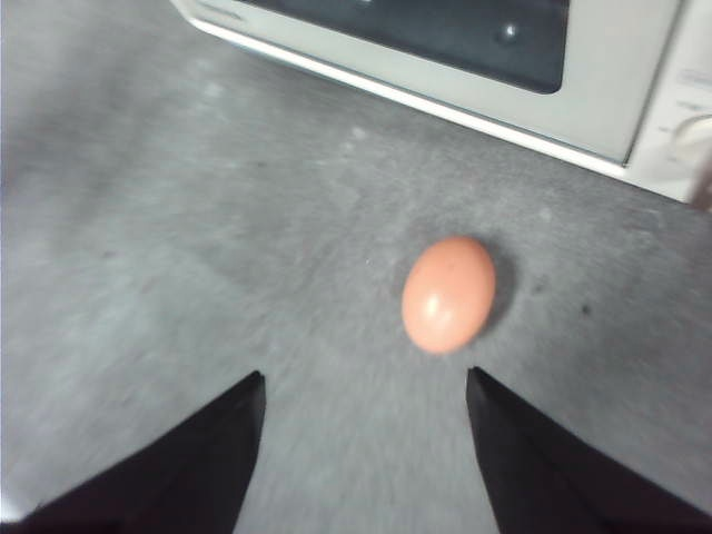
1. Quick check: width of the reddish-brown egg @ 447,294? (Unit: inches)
~1.8 in.
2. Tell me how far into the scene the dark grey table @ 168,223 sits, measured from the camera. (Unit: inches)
~13.2 in.
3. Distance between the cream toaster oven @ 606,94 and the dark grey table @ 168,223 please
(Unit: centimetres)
~26.8 cm.
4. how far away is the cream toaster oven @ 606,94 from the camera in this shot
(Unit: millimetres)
~194 mm.
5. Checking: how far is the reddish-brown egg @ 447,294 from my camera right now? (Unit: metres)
~0.236 m.
